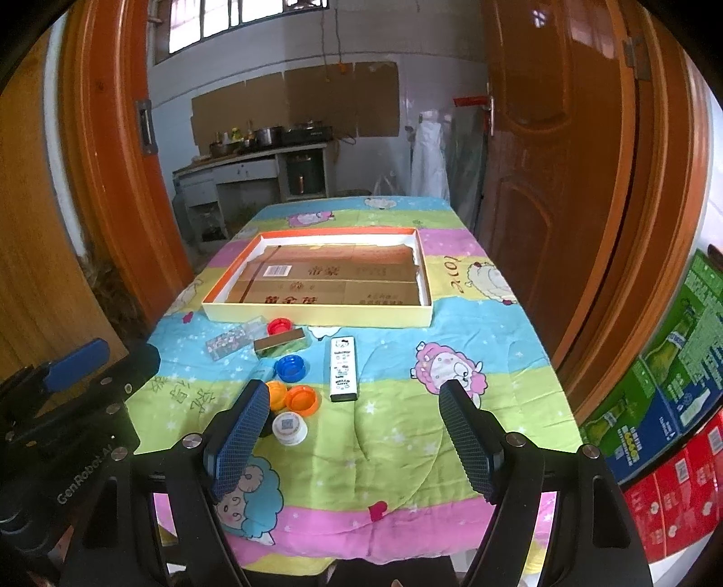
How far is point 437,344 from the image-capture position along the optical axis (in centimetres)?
30.2

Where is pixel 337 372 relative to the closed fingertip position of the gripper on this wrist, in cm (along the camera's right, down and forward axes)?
(-2.0, 2.5, 13.8)

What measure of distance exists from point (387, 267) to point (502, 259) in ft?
2.520

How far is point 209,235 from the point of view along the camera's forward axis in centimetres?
204.5

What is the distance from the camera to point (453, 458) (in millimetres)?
198

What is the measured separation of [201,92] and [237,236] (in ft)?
7.440

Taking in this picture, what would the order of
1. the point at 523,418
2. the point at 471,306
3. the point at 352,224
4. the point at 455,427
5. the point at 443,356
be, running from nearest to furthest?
the point at 455,427 → the point at 523,418 → the point at 443,356 → the point at 471,306 → the point at 352,224

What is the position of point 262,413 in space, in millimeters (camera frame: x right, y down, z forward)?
(-39, 43, 105)

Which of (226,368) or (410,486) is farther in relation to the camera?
(226,368)

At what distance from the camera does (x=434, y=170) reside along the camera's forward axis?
4.547ft

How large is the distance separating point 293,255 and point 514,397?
0.405 metres

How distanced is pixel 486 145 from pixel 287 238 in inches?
41.65

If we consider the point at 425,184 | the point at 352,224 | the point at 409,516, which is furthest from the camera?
the point at 425,184

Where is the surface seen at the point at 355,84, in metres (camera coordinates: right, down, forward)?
(-0.008, -1.740, 1.637)

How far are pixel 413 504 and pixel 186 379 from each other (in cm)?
27.0

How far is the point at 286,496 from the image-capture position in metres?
0.181

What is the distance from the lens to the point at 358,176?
2107 mm

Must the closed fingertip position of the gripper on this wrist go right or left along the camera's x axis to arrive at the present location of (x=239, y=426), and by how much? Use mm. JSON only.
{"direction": "left", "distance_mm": 41}

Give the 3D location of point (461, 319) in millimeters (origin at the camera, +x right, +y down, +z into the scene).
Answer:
(132, 12, 333)

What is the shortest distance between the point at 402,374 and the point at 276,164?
1780mm

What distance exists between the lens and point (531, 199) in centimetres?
68.3

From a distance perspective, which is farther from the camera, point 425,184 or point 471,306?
point 425,184

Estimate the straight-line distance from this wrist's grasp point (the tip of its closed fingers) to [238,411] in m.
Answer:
0.059

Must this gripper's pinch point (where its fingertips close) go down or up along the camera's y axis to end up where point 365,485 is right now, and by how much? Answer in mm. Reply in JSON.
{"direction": "down", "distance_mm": 101}

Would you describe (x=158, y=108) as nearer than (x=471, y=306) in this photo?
No

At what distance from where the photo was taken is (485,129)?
0.958 m

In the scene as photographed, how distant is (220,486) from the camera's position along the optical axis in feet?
0.209
